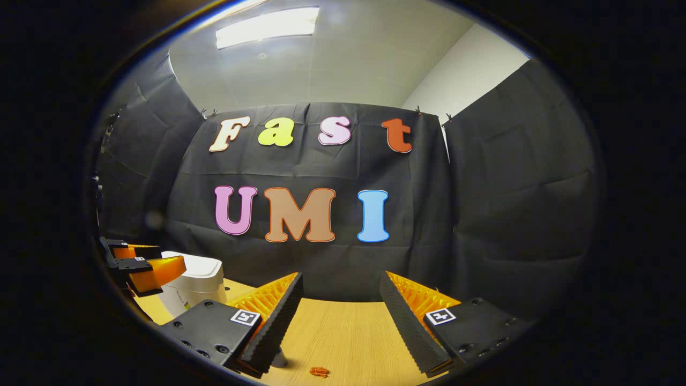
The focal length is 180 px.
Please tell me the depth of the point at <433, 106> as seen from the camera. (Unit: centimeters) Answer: About 129.3 cm
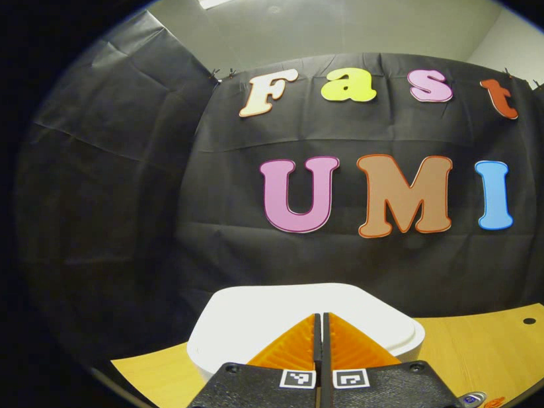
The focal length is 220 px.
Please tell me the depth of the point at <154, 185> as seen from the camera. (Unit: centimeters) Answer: About 79.3 cm
